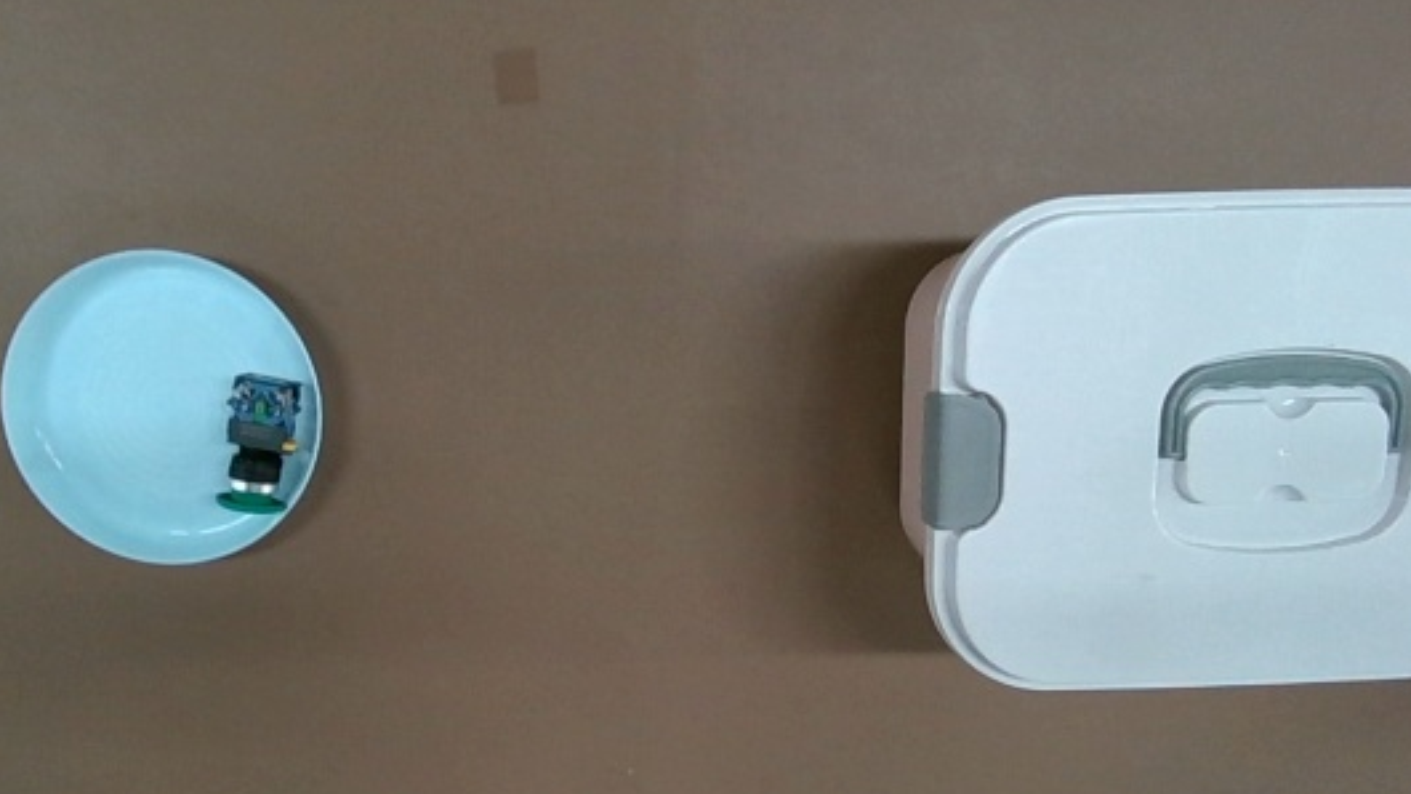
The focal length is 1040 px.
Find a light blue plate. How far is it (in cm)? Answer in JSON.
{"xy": [129, 353], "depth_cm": 60.5}
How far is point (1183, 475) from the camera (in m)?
0.49
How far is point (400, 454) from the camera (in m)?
0.62
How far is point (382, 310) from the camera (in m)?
0.61
